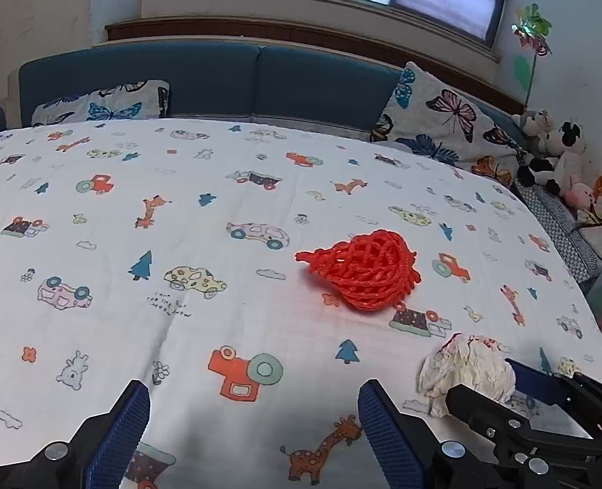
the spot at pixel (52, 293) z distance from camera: 196 mm.
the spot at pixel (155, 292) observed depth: 217 mm.
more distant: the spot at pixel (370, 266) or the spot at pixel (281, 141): The spot at pixel (281, 141).
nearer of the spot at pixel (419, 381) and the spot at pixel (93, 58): The spot at pixel (419, 381).
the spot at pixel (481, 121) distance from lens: 1056 mm.
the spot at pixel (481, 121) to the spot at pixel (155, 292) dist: 1260 mm.
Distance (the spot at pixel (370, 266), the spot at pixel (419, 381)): 85 mm.
